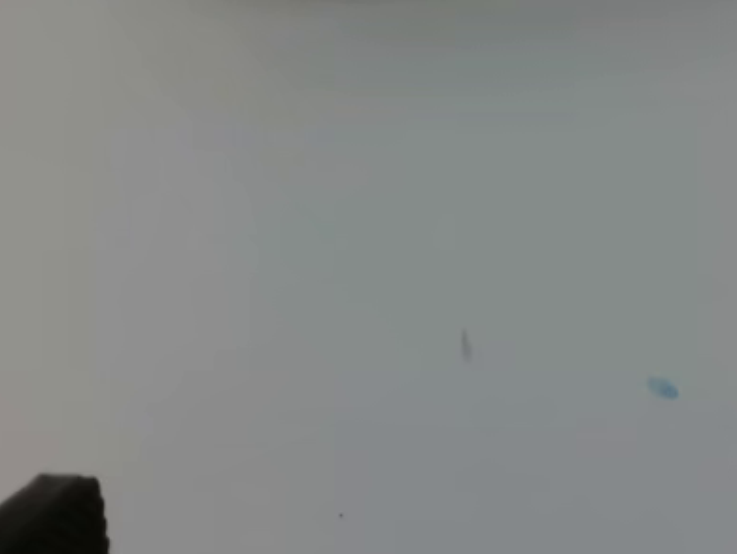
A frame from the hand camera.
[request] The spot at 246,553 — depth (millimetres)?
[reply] About 337 millimetres.
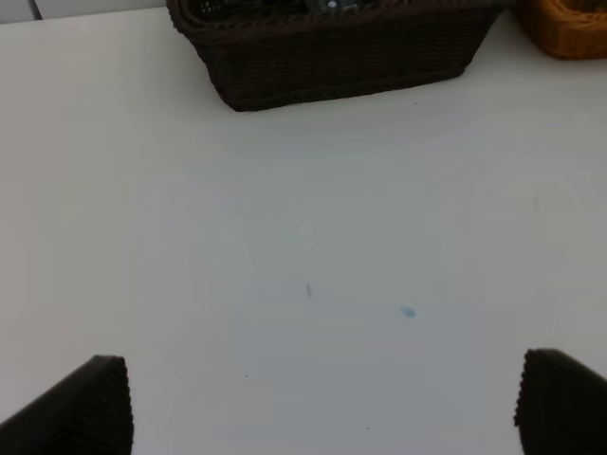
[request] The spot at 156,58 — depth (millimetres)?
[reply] About 535 millimetres.
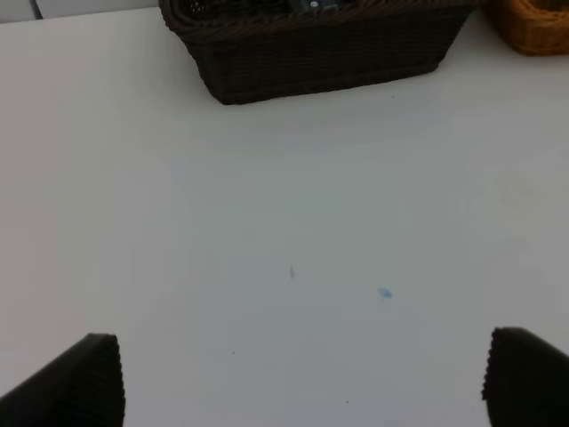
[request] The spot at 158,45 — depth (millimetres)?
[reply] About 545 millimetres.
